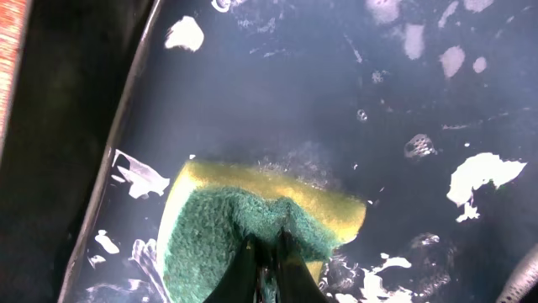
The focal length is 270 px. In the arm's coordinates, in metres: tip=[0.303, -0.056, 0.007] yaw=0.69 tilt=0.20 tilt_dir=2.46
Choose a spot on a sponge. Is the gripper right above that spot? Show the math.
Sponge: pixel (230, 201)
Going straight down, the gripper lands at: (269, 223)
Gap right in the image ~ -0.013 m
Gap up in the image ~ 0.017 m
Image right, in the arm's axes = (cos(yaw), sin(yaw)) = (cos(0.69), sin(0.69)) = (0.771, 0.637)
Image up, in the arm's axes = (-sin(yaw), cos(yaw)) = (-0.637, 0.771)
Move = gap right * image right + gap up * image up = -0.013 * (0.771, 0.637) + 0.017 * (-0.637, 0.771) = (-0.021, 0.005) m
Goal = tip + move = (0.303, -0.056) + (-0.021, 0.005) = (0.282, -0.051) m
Distance to move = sqrt((-0.021)**2 + 0.005**2) = 0.022 m
Lined up (within 0.02 m)? 0.022 >= 0.02, so no
